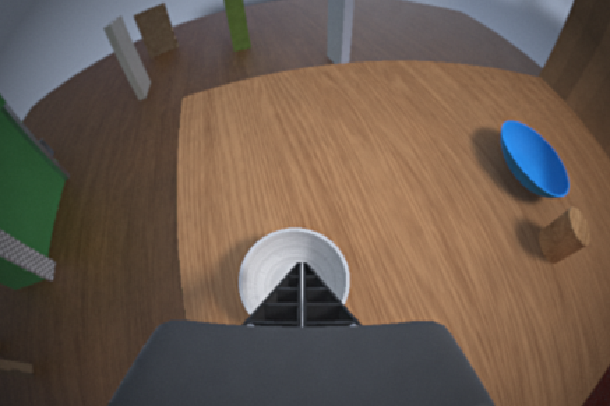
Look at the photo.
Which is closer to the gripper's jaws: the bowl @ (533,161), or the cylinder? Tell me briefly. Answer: the cylinder
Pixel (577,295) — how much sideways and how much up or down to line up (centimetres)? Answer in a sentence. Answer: The offset is 40.0 cm right and 8.0 cm down.
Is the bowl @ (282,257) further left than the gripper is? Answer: yes
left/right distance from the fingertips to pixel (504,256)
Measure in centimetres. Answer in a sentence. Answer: It's 24.7 cm right.
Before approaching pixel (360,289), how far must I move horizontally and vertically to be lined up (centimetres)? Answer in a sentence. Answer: You'd go 5.6 cm right and 5.4 cm down.
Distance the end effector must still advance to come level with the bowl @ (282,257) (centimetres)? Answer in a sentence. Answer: That'd be 7.2 cm.
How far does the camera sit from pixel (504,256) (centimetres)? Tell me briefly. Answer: Roughly 23.9 cm from the viewpoint.
